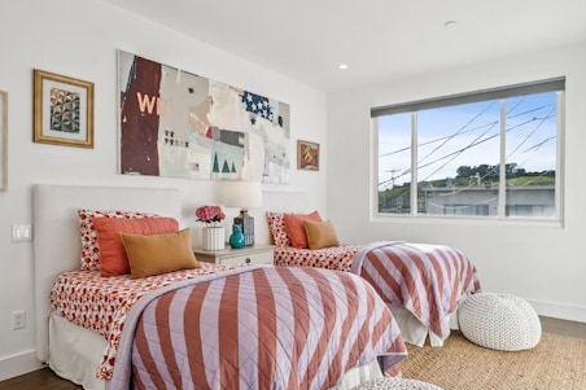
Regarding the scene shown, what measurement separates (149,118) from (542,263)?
393cm

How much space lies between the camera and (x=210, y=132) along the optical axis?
12.2ft

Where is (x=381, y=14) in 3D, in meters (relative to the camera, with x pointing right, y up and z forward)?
(0.71, 1.44, 3.19)

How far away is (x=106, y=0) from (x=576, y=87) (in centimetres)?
416

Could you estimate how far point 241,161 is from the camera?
4074 millimetres

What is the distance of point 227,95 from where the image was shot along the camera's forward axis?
3.92 m

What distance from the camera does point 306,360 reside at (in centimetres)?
147

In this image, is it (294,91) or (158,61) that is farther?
(294,91)

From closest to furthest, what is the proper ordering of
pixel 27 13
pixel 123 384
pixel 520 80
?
pixel 123 384 → pixel 27 13 → pixel 520 80

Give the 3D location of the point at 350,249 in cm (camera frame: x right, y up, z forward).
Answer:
(53, -51, 358)

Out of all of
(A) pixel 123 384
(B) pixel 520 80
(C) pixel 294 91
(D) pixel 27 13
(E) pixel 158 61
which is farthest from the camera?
(C) pixel 294 91

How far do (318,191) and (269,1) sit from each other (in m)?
2.75

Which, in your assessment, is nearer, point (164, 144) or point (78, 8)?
point (78, 8)

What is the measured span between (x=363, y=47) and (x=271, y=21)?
3.41ft

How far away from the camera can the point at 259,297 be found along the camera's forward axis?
5.27ft

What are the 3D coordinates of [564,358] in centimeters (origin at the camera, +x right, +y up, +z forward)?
(190, -115, 270)

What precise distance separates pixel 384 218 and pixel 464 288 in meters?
1.78

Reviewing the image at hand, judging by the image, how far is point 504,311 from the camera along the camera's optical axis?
9.33 feet

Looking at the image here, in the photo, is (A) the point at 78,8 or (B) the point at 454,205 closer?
(A) the point at 78,8

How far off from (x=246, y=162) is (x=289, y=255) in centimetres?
112

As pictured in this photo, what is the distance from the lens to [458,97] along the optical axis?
450 centimetres

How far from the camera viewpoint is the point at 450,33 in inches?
139

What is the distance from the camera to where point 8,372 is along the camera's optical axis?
2.38m
